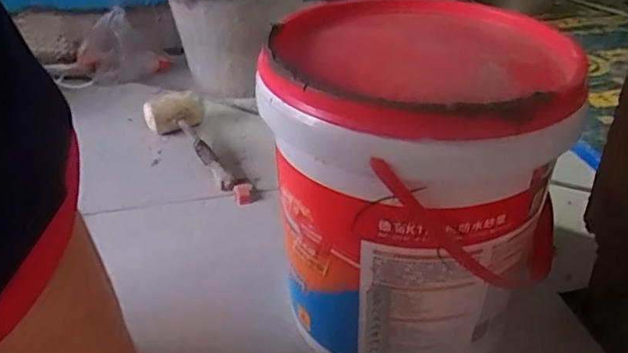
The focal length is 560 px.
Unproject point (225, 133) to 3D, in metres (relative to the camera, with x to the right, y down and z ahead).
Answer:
(-0.173, -0.084, 1.115)

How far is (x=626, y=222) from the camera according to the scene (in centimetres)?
57.2

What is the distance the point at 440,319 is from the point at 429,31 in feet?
1.02

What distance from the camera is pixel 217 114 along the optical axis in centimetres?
116.5

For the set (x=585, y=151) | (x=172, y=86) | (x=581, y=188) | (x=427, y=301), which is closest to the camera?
(x=427, y=301)

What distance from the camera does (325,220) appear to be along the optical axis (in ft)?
1.72

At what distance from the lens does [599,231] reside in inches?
24.00

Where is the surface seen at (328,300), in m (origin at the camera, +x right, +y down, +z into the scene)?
(0.015, 0.131, 0.590)

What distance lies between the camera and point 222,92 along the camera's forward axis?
1.20 meters

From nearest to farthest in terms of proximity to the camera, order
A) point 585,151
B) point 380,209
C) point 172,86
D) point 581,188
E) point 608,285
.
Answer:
point 380,209 → point 608,285 → point 581,188 → point 585,151 → point 172,86

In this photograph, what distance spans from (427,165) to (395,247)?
99 millimetres

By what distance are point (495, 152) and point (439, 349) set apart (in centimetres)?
25.2

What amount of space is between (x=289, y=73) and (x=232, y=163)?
1.733ft

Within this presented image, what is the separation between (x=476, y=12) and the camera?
623 mm

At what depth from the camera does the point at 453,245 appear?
47.1 centimetres

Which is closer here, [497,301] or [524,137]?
[524,137]

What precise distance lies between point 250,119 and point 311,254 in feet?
2.09

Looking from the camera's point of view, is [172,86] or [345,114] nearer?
[345,114]

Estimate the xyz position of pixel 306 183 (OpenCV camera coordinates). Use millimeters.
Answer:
(-7, 7, 520)

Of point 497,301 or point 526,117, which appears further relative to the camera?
point 497,301

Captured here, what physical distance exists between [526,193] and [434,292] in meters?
0.13

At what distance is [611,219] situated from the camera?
58.9cm

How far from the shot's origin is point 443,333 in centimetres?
56.1
